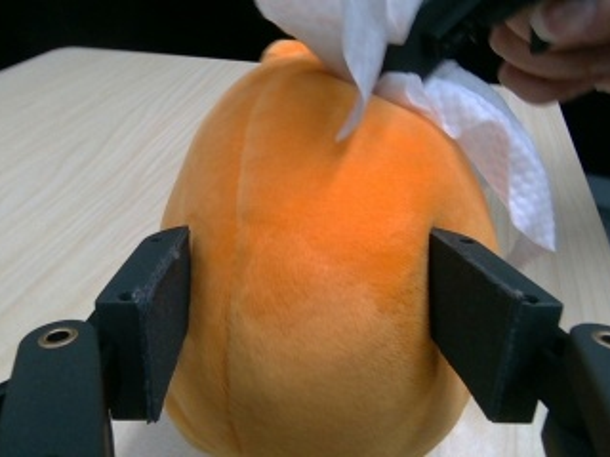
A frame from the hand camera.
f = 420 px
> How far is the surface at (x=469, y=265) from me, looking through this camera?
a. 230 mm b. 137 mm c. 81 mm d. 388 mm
c.
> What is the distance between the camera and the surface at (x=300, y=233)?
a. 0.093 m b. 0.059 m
a.
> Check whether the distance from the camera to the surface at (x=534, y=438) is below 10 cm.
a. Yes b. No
b.
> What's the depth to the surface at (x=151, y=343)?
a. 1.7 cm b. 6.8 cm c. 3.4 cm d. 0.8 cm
b.
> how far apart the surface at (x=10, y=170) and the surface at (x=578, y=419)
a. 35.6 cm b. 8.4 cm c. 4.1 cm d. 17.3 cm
a.
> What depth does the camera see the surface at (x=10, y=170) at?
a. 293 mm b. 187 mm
a.
